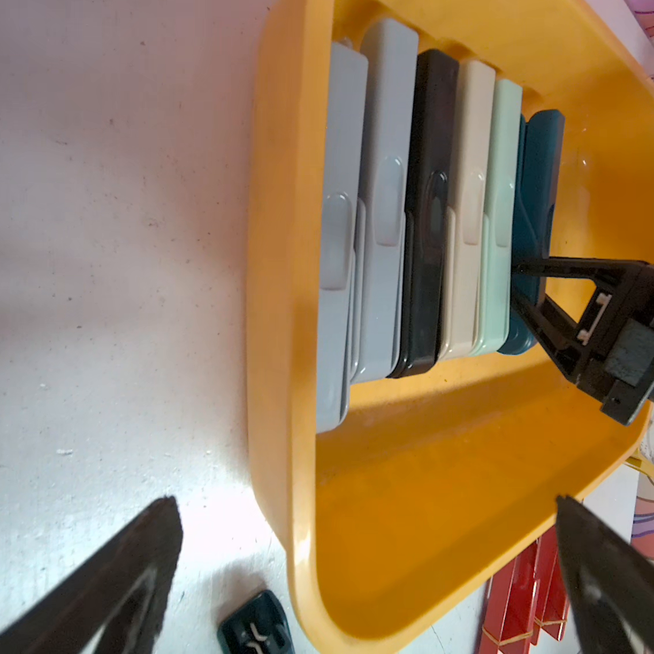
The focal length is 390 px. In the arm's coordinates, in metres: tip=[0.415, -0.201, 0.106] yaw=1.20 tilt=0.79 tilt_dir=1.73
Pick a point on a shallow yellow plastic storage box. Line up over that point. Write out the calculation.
Shallow yellow plastic storage box: pixel (403, 504)
Spot straight below the gripper: (318, 487)
Gap right in the picture ≈ 0.088 m
Gap up in the picture ≈ -0.063 m
Picture right, in the arm's axes = (cos(yaw), sin(yaw)) = (cos(1.20), sin(1.20)) = (0.362, 0.932)
Picture up, in the arm's axes = (-sin(yaw), cos(yaw)) = (-0.932, 0.362)
Move = gap right × picture right + gap up × picture up = 0.088 × (0.362, 0.932) + (-0.063) × (-0.932, 0.362) = (0.091, 0.059) m
New position = tip + move = (0.415, -0.201) + (0.091, 0.059) = (0.506, -0.142) m
Length of the move = √(0.091² + 0.059²) = 0.108 m
Already lined up (within 0.02 m)? 0.108 ≥ 0.02, so no
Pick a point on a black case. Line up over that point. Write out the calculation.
Black case: pixel (438, 69)
Spot straight below the gripper: (318, 487)
Gap right in the picture ≈ 0.088 m
Gap up in the picture ≈ 0.140 m
Picture right, in the arm's axes = (cos(yaw), sin(yaw)) = (cos(1.20), sin(1.20)) = (0.362, 0.932)
Picture up, in the arm's axes = (-sin(yaw), cos(yaw)) = (-0.932, 0.362)
Move = gap right × picture right + gap up × picture up = 0.088 × (0.362, 0.932) + 0.140 × (-0.932, 0.362) = (-0.099, 0.133) m
New position = tip + move = (0.415, -0.201) + (-0.099, 0.133) = (0.316, -0.068) m
Length of the move = √((-0.099)² + 0.133²) = 0.166 m
Already lined up (within 0.02 m)? 0.166 ≥ 0.02, so no
